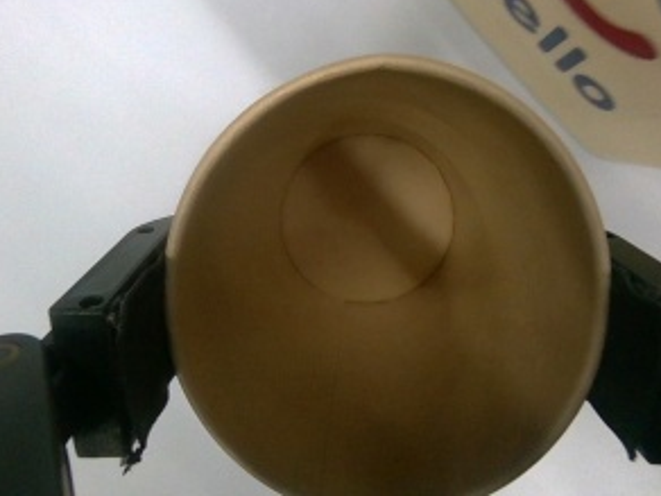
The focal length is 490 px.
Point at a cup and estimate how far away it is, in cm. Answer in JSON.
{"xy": [381, 293], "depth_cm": 16.6}
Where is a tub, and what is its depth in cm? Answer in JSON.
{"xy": [630, 55], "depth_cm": 11.5}
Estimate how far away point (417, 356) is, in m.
0.123
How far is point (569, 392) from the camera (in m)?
0.077
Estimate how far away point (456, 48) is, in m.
0.191
